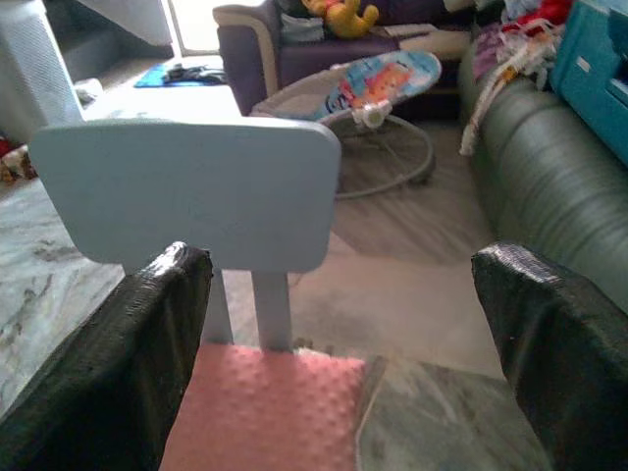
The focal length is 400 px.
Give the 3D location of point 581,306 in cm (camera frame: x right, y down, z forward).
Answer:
(4.5, 1.2, 6.8)

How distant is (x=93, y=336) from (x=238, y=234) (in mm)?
421

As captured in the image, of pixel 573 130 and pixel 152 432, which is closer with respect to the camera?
pixel 152 432

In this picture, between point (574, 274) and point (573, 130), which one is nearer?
point (574, 274)

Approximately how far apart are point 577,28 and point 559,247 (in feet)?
1.538

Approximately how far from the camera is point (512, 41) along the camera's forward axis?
107.1 cm

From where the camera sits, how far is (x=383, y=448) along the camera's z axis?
0.784 meters

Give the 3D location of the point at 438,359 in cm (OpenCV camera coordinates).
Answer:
(27.2, 28.8, 91.2)

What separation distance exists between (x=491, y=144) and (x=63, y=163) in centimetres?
93.2

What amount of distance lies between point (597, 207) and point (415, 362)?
0.486 metres

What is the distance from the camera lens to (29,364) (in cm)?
95.6

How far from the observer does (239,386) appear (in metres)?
0.486

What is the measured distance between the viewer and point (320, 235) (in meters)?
0.462

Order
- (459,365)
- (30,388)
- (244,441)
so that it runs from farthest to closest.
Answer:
1. (459,365)
2. (244,441)
3. (30,388)

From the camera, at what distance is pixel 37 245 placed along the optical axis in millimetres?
1279

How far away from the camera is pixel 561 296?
0.232 ft

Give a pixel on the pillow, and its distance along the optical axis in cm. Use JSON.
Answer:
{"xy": [271, 413], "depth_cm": 46.0}

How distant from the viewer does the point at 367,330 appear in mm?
976
